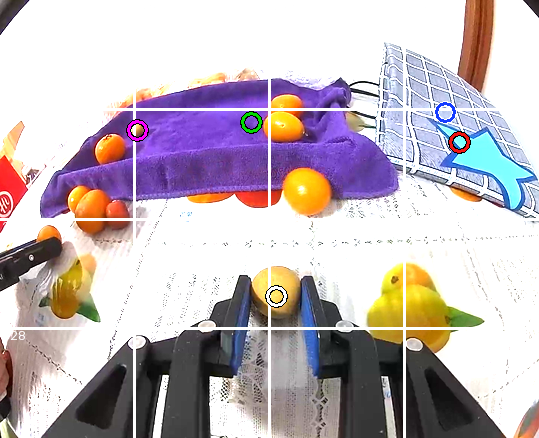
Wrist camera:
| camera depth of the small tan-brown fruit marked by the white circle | 10.4 cm |
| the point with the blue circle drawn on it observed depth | 22.3 cm |
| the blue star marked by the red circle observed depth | 18.9 cm |
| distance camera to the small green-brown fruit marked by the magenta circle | 27.1 cm |
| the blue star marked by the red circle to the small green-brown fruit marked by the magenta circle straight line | 41.5 cm |
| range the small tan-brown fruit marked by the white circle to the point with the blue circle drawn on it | 32.4 cm |
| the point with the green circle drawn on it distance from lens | 25.9 cm |
